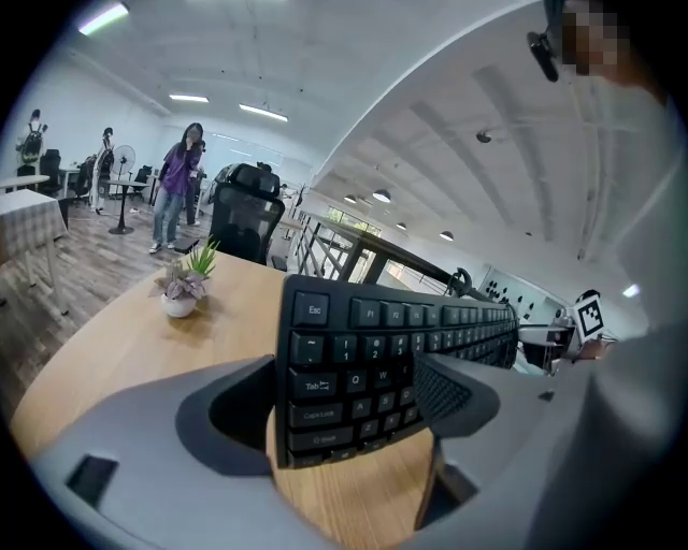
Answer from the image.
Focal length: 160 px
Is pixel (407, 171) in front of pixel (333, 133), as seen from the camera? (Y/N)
N
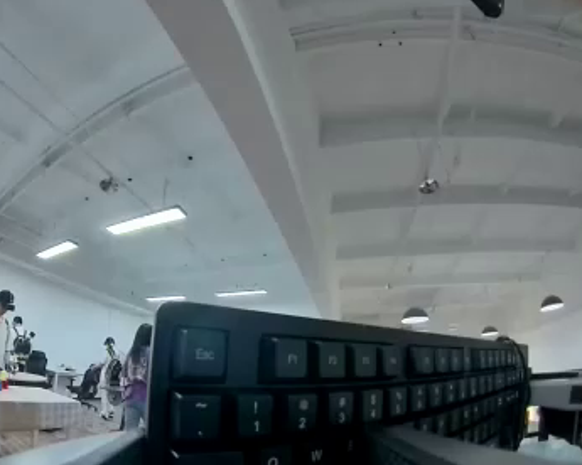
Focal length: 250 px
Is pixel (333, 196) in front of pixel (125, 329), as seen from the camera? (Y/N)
Y
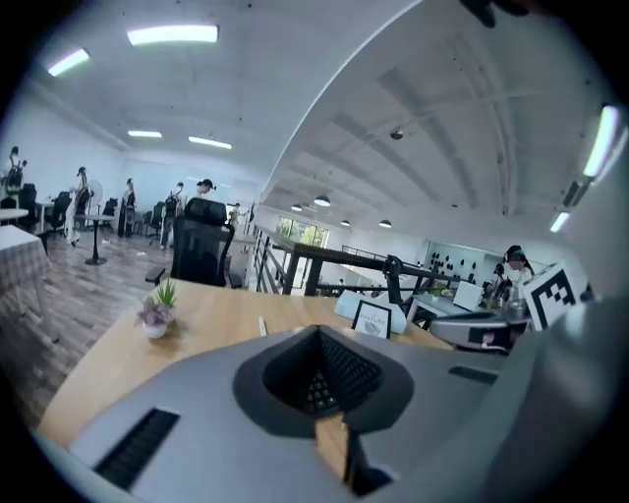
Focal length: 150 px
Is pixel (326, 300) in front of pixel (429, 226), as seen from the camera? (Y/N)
Y
